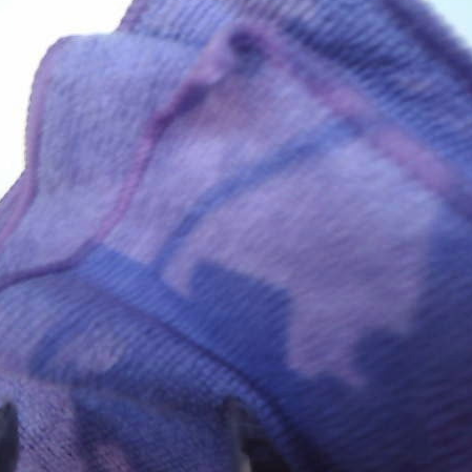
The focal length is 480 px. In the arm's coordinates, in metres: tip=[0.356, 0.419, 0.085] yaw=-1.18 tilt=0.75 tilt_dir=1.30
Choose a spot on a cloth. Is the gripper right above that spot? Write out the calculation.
Cloth: at (249, 214)
Going straight down, the gripper lands at: (168, 379)
Gap right in the picture ~ 0.013 m
Gap up in the picture ~ 0.038 m
Picture right, in the arm's axes = (cos(yaw), sin(yaw)) = (cos(-1.18), sin(-1.18)) = (0.381, -0.925)
Picture up, in the arm's axes = (-sin(yaw), cos(yaw)) = (0.925, 0.381)
Move = gap right * picture right + gap up * picture up = 0.013 * (0.381, -0.925) + 0.038 * (0.925, 0.381) = (0.040, 0.002) m
New position = tip + move = (0.356, 0.419) + (0.040, 0.002) = (0.396, 0.421) m
Distance to move = sqrt(0.040**2 + 0.002**2) = 0.040 m
Lined up (within 0.02 m)? 0.040 >= 0.02, so no
